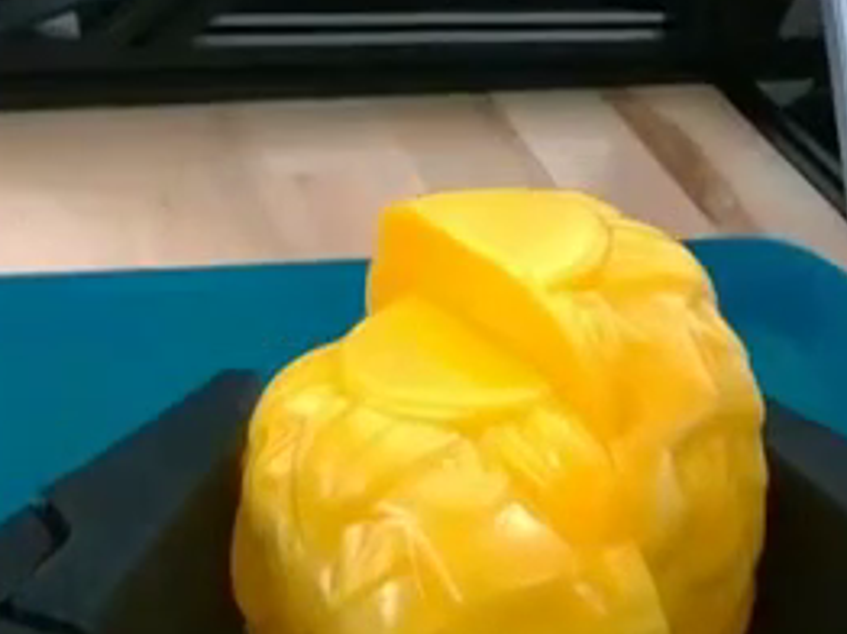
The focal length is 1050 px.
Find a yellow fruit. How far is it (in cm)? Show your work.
Pixel: (505, 467)
Opposite edges: (244, 499), (761, 499)
Size in the image = 761 - 244 = 517 px
Actual size ≈ 4.1 cm
Depth = focal length * actual size / size in the image = 1050 * 4.1 / 517 = 8.3 cm
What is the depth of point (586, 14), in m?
0.38
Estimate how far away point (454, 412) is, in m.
0.08
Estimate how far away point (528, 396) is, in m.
0.08
